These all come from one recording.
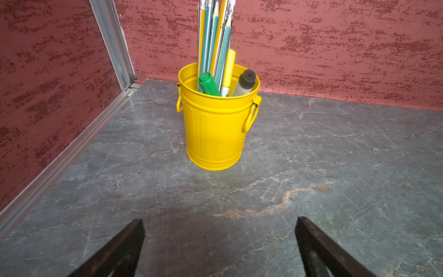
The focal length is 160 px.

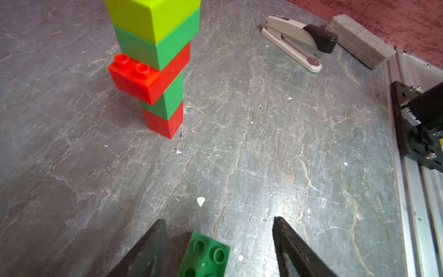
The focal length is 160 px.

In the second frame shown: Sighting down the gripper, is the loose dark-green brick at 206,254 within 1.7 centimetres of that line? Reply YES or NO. NO
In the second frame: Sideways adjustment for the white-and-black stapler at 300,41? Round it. right by 16 centimetres
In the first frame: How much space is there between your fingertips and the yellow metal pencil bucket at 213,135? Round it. 11 centimetres
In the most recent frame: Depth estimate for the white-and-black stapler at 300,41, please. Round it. 32 centimetres
